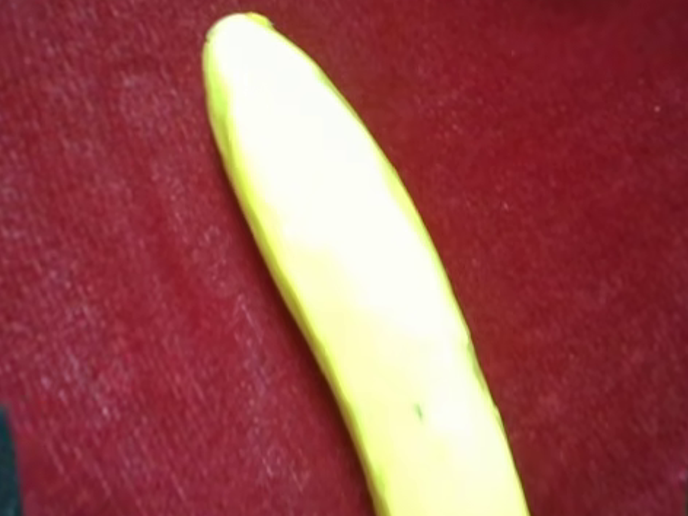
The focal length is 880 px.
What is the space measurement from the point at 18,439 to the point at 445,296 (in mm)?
99

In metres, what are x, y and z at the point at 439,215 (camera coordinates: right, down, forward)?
(0.023, -0.010, 0.211)

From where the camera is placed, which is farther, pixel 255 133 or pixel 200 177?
pixel 200 177

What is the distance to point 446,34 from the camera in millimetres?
210

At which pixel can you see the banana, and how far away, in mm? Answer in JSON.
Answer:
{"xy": [353, 305], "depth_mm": 172}

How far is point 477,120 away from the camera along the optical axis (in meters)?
0.212

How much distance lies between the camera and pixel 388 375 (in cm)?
17.3

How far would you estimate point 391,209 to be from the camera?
173 mm

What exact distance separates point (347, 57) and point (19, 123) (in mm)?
76

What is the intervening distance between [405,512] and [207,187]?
0.273 ft

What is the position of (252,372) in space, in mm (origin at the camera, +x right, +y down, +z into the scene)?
(-21, 26, 204)

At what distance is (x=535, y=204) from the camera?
0.705 ft

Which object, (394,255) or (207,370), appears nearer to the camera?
(394,255)

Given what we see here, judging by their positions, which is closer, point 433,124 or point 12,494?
point 12,494

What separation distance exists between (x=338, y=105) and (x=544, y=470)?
4.09 inches

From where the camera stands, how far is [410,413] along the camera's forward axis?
173 mm

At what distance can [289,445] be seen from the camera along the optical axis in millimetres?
205

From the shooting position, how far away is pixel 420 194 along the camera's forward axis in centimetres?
21.0
